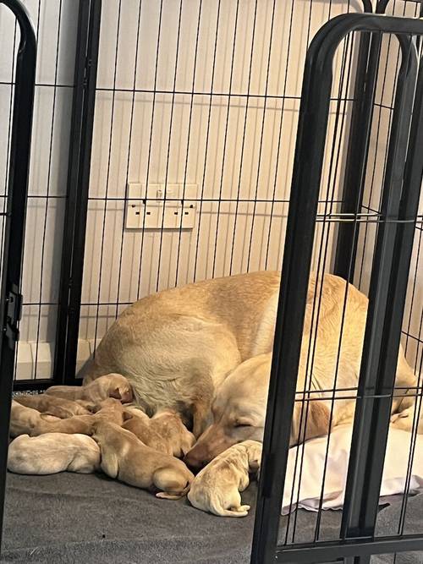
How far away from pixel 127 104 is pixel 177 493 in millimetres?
1365

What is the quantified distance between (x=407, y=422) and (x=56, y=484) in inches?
39.7

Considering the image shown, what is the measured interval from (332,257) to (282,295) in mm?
1942

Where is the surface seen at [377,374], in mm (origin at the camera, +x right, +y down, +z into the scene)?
(324, 180, 1932)

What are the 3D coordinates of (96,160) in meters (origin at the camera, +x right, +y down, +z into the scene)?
(-0.39, -0.41, 3.33)

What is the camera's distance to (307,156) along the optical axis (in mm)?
1741

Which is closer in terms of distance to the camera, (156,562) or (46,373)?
(156,562)

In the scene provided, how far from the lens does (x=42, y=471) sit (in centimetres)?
263

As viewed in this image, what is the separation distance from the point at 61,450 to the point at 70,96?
3.94 ft

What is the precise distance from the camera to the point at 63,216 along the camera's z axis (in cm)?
331

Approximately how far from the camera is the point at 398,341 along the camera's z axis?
75.9 inches

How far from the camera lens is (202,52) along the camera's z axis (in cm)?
336

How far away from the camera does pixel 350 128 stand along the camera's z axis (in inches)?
142

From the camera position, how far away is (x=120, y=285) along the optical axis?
348 cm

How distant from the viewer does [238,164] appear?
3.51 meters

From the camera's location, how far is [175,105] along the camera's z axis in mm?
3363

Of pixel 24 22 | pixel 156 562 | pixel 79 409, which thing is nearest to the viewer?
pixel 24 22

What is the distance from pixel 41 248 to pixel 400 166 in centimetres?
176

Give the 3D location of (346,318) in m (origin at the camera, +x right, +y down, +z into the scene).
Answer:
(0.41, 0.11, 3.00)

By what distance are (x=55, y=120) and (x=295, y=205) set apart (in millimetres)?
1651

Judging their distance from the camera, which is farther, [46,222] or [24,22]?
[46,222]

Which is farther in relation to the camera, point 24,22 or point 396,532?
point 396,532

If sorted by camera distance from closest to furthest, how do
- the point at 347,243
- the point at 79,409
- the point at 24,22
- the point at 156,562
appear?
1. the point at 24,22
2. the point at 156,562
3. the point at 79,409
4. the point at 347,243
